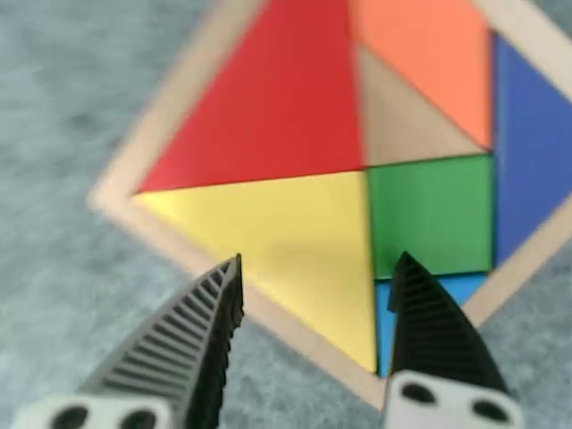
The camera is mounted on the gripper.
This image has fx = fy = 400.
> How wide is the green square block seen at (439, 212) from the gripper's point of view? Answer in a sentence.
A grasp on the green square block seen at (439, 212) requires a jaw opening of about 4cm.
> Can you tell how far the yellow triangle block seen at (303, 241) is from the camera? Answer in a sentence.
The z-distance from the camera to the yellow triangle block seen at (303, 241) is 12cm.
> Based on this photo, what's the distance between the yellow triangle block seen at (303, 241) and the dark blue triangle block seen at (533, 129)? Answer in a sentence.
The yellow triangle block seen at (303, 241) and the dark blue triangle block seen at (533, 129) sit about 7cm from each other.
